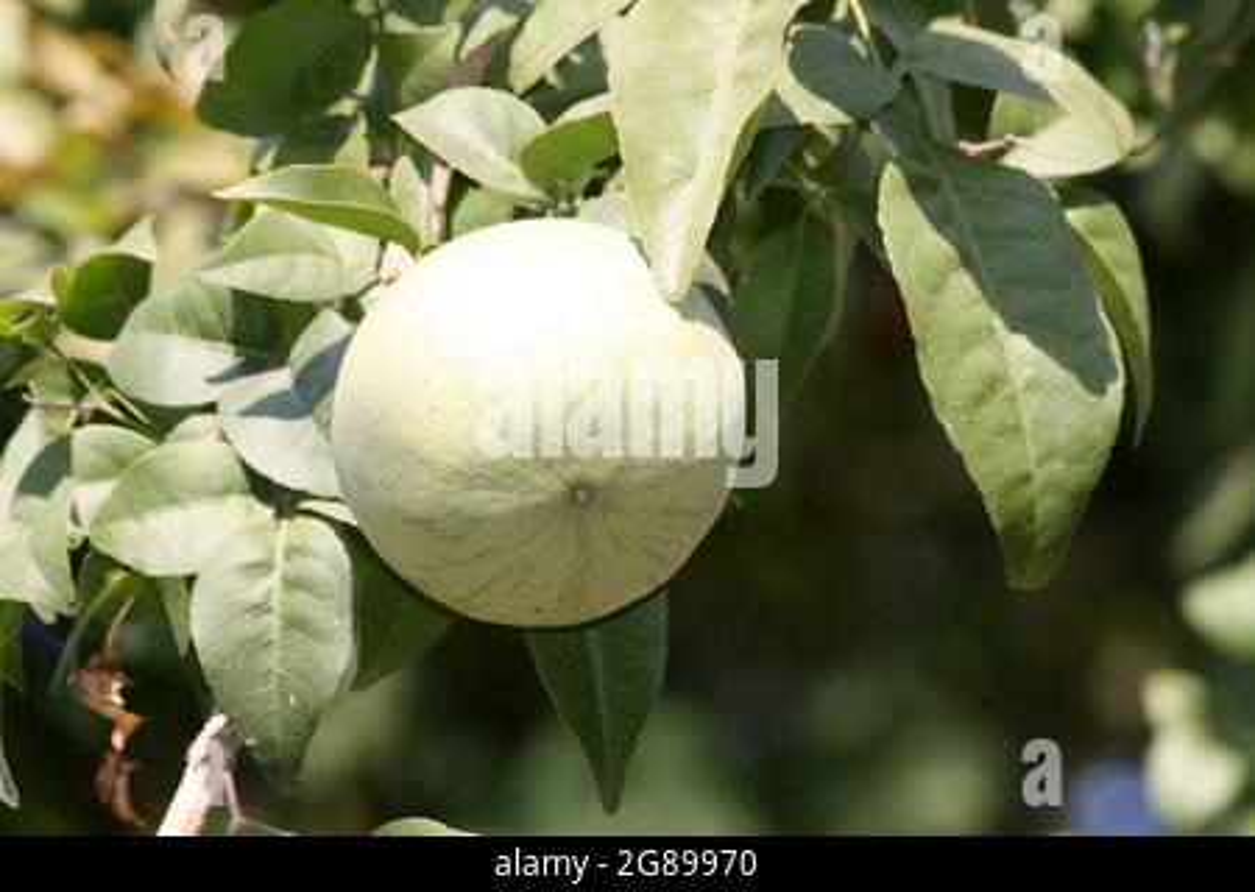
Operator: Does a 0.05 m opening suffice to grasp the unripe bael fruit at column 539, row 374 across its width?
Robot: No
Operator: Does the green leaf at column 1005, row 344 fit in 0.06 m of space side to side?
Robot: Yes
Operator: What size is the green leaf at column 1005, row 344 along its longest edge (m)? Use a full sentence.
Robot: The real-world length of the green leaf at column 1005, row 344 comes to approximately 0.087 m.
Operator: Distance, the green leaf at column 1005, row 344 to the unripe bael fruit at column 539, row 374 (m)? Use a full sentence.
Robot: The green leaf at column 1005, row 344 and the unripe bael fruit at column 539, row 374 are 0.110 m apart.
